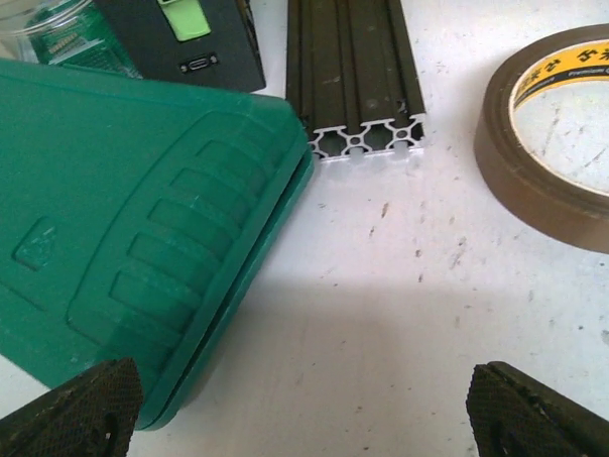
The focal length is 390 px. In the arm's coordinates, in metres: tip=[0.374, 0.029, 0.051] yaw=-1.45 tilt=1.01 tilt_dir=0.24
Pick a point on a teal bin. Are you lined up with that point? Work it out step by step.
Teal bin: at (135, 201)
Where the gripper would land if it went straight down: (332, 413)
Gap right in the picture ≈ -0.054 m
Gap up in the picture ≈ 0.057 m
Picture right, in the arm's axes = (cos(yaw), sin(yaw)) = (cos(-1.45), sin(-1.45)) = (0.121, -0.993)
Picture up, in the arm's axes = (-sin(yaw), cos(yaw)) = (0.993, 0.121)
Move = gap right · picture right + gap up · picture up = -0.054 · (0.121, -0.993) + 0.057 · (0.993, 0.121) = (0.050, 0.061) m
Goal = tip + move = (0.374, 0.029) + (0.050, 0.061) = (0.424, 0.090) m
Distance to move = √(0.050² + 0.061²) = 0.079 m
Lined up (within 0.02 m)? 0.079 ≥ 0.02, so no
